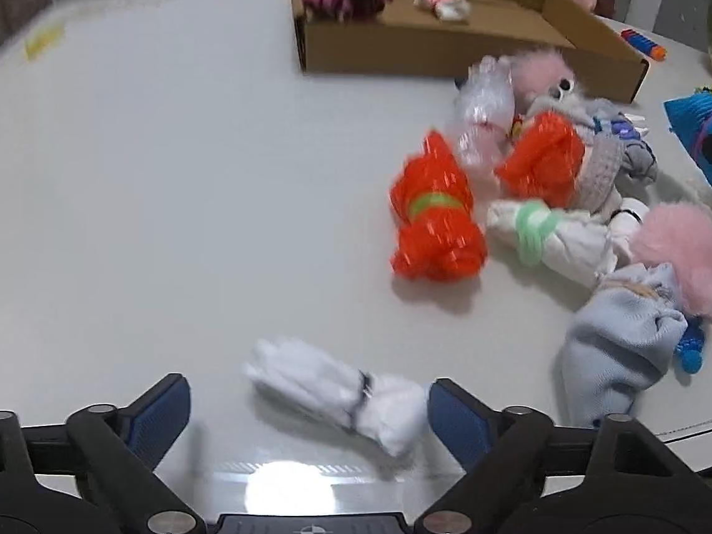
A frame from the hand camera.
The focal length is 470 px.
Is the breadth of the orange plastic scrap @ (x=440, y=241) smaller than 100 mm?
Yes
Estimate depth: the box @ (x=513, y=15).
469 mm
